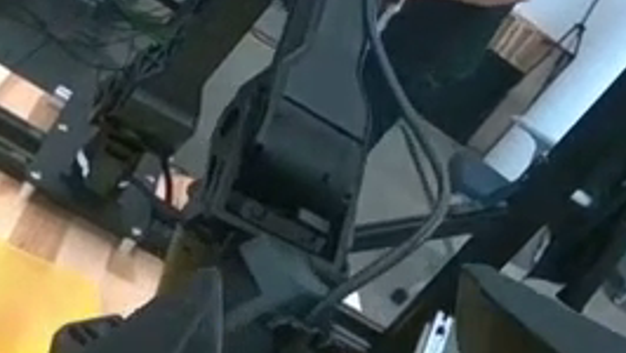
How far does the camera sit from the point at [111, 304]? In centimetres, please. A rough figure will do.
65 cm

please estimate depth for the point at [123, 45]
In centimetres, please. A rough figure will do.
279 cm

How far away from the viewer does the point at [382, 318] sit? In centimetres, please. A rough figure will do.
85 cm

